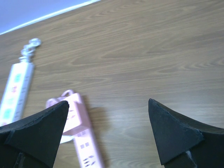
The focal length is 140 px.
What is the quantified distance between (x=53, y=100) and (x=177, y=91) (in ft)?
1.043

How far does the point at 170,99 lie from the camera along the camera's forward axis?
1.008 ft

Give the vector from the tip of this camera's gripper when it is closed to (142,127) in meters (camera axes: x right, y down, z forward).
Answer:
(0.072, 0.076, 0.162)

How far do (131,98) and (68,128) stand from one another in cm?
16.1

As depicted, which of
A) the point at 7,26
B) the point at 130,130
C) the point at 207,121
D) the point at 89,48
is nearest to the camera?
the point at 207,121

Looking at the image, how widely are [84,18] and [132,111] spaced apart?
373 mm

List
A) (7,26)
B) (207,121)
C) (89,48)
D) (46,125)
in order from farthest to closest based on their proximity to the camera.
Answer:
(7,26) > (89,48) > (207,121) > (46,125)

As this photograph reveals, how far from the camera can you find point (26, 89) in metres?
0.485

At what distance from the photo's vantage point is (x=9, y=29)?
67.3cm

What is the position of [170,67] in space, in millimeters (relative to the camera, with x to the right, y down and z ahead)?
(138, -41, 328)

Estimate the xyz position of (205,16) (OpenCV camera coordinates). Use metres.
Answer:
(0.228, -0.167, 0.335)

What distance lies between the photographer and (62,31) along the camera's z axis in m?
0.516

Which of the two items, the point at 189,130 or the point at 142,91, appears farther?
the point at 142,91

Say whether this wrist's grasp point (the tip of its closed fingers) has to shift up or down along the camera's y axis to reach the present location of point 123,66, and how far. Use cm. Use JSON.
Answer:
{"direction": "up", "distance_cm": 6.9}

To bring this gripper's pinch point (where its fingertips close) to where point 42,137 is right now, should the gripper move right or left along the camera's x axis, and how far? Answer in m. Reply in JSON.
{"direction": "left", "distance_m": 0.044}

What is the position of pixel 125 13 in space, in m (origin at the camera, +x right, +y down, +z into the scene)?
(0.039, -0.224, 0.431)

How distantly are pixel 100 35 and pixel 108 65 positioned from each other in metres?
0.117

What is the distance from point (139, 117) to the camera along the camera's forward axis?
320mm

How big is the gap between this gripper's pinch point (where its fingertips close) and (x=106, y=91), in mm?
223

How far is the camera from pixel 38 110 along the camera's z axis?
44.1cm

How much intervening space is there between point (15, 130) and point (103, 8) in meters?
0.493

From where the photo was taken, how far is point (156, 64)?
0.343 meters

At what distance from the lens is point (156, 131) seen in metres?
0.123

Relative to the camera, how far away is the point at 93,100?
378mm

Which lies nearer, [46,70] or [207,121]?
[207,121]

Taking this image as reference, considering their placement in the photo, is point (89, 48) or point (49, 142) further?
point (89, 48)

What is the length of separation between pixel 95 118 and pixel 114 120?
5.1cm
